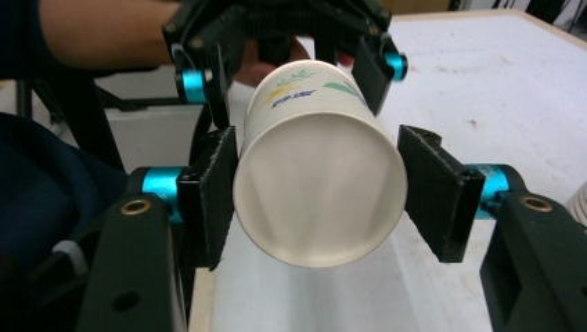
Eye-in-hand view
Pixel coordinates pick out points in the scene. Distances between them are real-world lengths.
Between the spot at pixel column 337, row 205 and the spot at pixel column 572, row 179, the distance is 0.277 metres.
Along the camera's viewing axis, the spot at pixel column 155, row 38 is 0.297 metres out.
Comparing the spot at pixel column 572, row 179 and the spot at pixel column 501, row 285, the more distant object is the spot at pixel column 572, row 179.
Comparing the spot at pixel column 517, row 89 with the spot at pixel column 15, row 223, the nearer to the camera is the spot at pixel column 15, row 223.
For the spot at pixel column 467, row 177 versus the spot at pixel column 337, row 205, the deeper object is the spot at pixel column 337, row 205.
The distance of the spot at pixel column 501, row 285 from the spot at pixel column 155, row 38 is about 0.332 metres.
